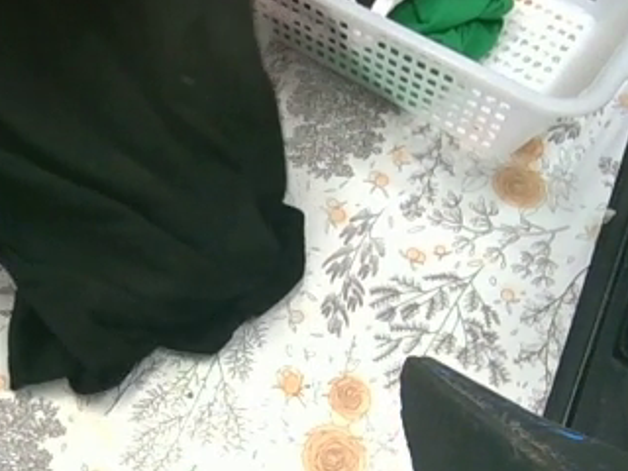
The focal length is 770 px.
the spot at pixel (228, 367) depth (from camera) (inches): 19.5
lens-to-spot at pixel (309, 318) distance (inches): 20.6
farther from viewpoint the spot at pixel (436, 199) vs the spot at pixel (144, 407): spot at pixel (436, 199)
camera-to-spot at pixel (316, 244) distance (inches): 21.9
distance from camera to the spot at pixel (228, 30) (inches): 16.7
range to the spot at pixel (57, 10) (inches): 15.2
